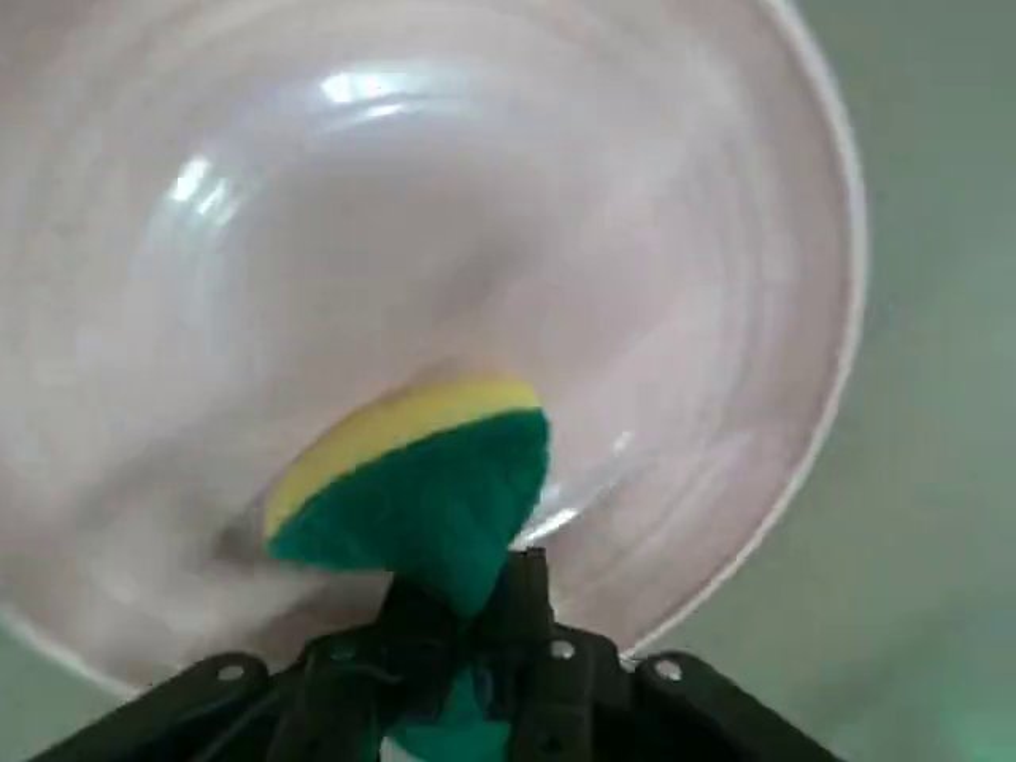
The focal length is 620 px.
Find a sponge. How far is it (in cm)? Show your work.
Pixel: (416, 500)
Edge pixels: (315, 444), (532, 512)
Apparent size = sqrt((532 - 315)^2 + (512 - 444)^2) = 227 px
True size ≈ 5.5 cm
Depth = focal length * true size / apparent size = 620 * 5.5 / 227 = 15.0 cm
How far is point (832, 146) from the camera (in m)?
0.130
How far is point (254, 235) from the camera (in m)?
0.127
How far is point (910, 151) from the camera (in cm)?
16.2
